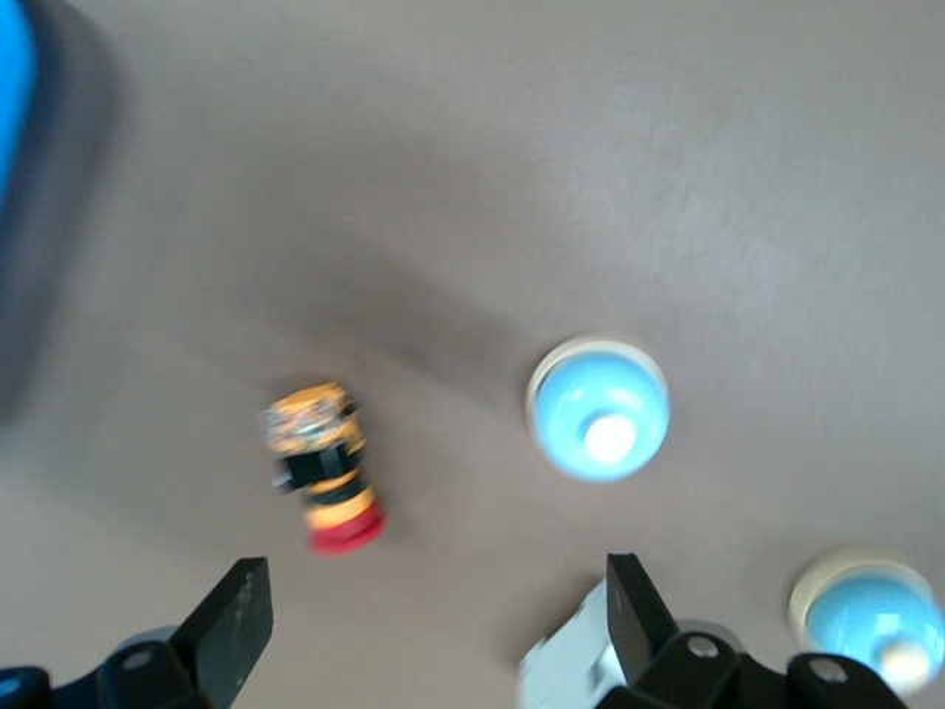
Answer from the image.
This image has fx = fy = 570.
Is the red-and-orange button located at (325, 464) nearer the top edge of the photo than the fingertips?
yes

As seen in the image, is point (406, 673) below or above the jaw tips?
below

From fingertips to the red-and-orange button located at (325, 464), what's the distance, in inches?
4.5 inches

